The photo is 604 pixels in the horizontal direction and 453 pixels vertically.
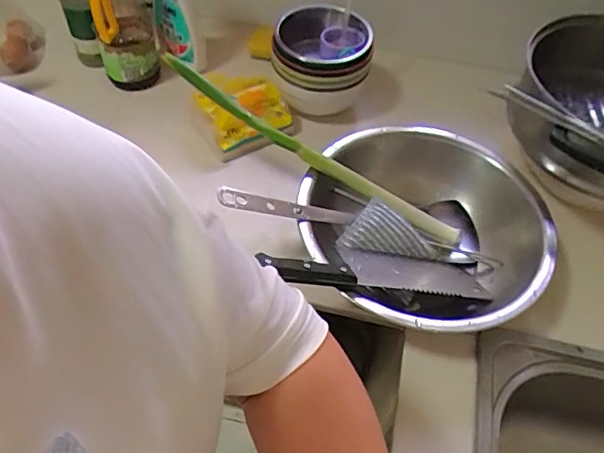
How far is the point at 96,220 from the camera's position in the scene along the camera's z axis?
0.725ft

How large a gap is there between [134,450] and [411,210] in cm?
49.7

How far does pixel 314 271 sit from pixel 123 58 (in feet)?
1.58

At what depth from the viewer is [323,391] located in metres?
0.31

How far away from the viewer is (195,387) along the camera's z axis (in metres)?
0.26

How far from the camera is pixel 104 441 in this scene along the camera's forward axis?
223mm

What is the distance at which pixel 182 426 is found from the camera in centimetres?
25.2

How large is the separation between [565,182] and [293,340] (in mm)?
499

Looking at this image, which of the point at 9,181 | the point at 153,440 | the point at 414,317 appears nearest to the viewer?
the point at 9,181

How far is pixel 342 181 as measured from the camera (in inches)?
25.88

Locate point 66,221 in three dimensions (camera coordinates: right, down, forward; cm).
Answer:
(-9.6, -0.2, 21.0)

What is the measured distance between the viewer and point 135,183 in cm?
24.4

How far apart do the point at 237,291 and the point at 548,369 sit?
46.6cm

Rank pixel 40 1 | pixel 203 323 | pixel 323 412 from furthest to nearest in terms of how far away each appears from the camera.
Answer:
pixel 40 1 → pixel 323 412 → pixel 203 323

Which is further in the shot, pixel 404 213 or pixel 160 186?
pixel 404 213

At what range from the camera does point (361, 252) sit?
24.03 inches

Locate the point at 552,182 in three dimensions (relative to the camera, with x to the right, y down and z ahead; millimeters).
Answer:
(330, -58, 678)

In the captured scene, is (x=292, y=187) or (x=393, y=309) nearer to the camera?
(x=393, y=309)

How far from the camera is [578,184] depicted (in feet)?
2.12

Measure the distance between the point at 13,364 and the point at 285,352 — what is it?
15.3 cm

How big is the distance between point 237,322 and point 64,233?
108mm

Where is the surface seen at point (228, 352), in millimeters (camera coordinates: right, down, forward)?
(-39, 67, 274)

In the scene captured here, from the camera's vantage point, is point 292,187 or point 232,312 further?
point 292,187
